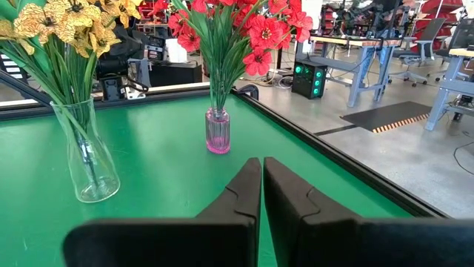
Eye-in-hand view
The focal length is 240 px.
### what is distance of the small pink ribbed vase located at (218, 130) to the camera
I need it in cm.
43.3 cm

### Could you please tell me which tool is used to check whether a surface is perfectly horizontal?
A spirit level

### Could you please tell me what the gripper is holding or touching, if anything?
The gripper does not appear to be holding anything.

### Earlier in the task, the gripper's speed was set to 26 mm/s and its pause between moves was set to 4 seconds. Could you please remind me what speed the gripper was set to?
26 mm/s

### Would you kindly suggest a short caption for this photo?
Robot gripper facing flowers in vases

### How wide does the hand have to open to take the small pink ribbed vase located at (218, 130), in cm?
4.4 cm

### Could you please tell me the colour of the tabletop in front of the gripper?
Green

